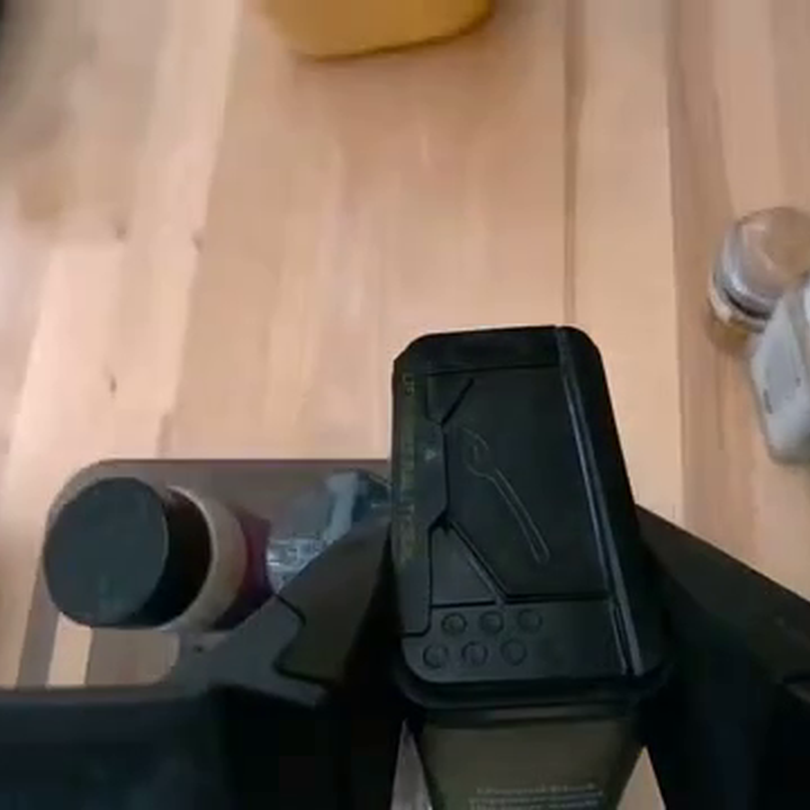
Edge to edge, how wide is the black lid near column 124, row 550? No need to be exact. about 49mm
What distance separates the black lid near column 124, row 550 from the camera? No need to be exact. about 213mm
